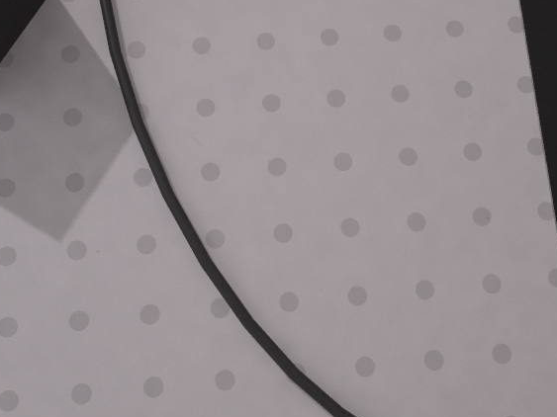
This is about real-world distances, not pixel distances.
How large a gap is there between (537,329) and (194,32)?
205mm

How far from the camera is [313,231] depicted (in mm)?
215

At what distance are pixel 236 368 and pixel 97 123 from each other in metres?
0.125

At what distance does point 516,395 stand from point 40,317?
8.17 inches

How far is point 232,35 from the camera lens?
0.735ft

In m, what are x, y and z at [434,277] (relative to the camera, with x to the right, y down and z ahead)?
(0.069, 0.030, 0.215)

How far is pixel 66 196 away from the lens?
0.694ft

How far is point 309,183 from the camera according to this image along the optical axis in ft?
0.713

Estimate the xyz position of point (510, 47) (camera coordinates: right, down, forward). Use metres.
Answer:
(0.110, -0.077, 0.230)

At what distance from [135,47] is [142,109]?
0.098 feet

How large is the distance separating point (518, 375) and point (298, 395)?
3.78 inches

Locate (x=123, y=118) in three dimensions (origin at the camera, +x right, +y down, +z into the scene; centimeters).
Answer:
(-7.1, -4.1, 21.7)

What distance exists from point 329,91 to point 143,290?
0.402ft

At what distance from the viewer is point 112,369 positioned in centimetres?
20.4

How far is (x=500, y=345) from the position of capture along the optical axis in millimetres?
213

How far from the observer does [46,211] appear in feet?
0.689

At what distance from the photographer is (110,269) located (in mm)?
208

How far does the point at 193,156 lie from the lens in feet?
0.710
